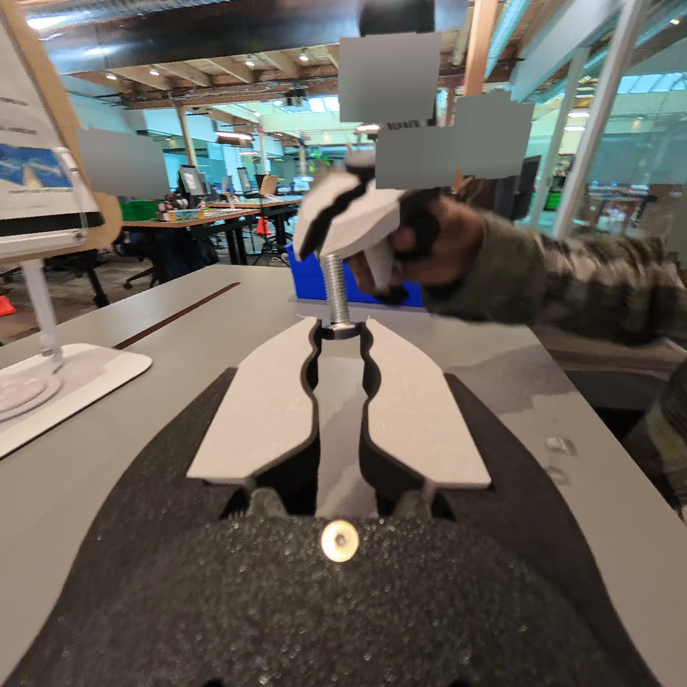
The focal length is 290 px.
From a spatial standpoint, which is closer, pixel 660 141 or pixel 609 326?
pixel 609 326

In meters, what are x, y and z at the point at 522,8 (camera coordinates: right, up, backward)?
(1.955, 3.670, -3.153)

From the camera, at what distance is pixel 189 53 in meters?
3.789

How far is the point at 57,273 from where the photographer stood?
137.92 inches

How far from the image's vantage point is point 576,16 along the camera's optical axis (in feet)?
11.421

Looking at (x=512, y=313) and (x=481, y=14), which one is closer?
(x=512, y=313)

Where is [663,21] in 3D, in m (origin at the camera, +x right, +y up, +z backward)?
(2.903, 2.916, -2.611)

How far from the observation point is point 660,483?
0.914 ft

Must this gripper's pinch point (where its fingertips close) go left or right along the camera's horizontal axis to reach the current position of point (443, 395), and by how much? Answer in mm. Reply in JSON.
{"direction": "right", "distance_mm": 30}

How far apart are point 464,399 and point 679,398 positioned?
1.113 feet

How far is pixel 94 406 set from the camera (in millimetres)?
301

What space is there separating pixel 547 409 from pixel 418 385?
0.928 ft

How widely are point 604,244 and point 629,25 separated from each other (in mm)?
4312

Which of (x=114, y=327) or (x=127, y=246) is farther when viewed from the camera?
(x=127, y=246)

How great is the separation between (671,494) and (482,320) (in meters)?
0.230

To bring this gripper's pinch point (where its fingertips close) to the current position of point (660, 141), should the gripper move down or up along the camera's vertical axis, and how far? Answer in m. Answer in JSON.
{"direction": "up", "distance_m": 1.898}

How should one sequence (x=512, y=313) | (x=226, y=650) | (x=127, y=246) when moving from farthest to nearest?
(x=127, y=246)
(x=512, y=313)
(x=226, y=650)

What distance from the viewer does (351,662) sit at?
0.124ft

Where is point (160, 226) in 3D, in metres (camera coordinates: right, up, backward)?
(-1.282, 0.822, -2.023)

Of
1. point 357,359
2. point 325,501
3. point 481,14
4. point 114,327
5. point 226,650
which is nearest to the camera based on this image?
point 226,650

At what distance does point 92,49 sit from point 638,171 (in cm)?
689.8

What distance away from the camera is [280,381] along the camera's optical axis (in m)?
0.089

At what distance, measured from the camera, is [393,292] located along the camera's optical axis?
26.4 cm

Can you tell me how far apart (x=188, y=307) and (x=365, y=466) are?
0.570m

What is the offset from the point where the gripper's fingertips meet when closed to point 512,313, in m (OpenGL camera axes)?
(0.173, 0.020, -0.150)

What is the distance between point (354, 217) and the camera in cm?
15.7

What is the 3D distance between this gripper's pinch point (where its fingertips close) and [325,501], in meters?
0.141
